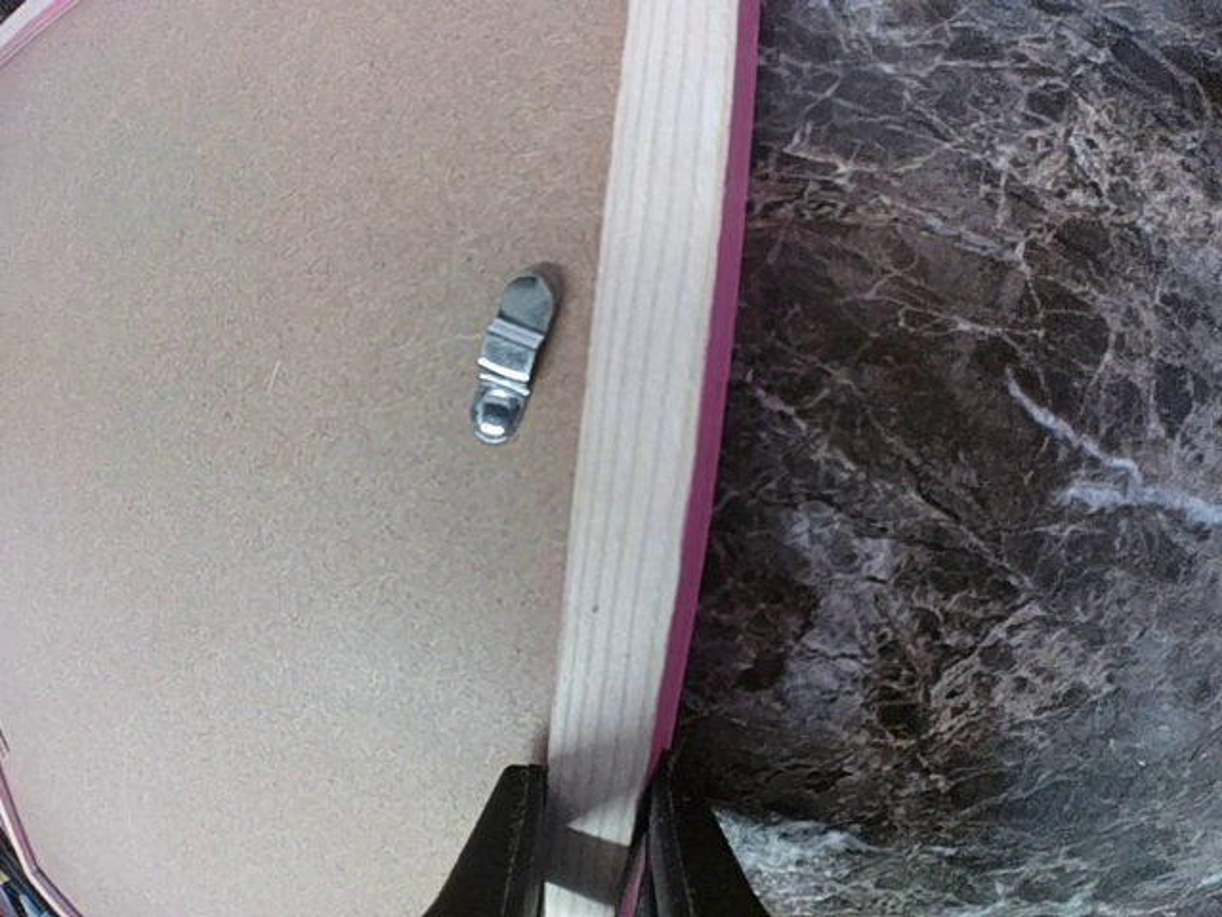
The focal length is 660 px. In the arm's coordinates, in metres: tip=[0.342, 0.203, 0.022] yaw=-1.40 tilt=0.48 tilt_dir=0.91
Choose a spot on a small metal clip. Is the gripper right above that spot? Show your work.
Small metal clip: at (516, 339)
Spot straight below the gripper: (596, 792)
Offset right in the image ≈ -0.012 m
Offset up in the image ≈ 0.069 m
Image right, in the arm's axes = (cos(yaw), sin(yaw)) = (cos(-1.40), sin(-1.40)) = (0.170, -0.985)
Image up, in the arm's axes = (-sin(yaw), cos(yaw)) = (0.985, 0.170)
Move = offset right * image right + offset up * image up = -0.012 * (0.170, -0.985) + 0.069 * (0.985, 0.170) = (0.066, 0.024) m
Target = tip + move = (0.342, 0.203) + (0.066, 0.024) = (0.408, 0.227) m
Distance to move = sqrt(0.066^2 + 0.024^2) = 0.070 m
Lined up (within 0.02 m)? 0.070 >= 0.02, so no
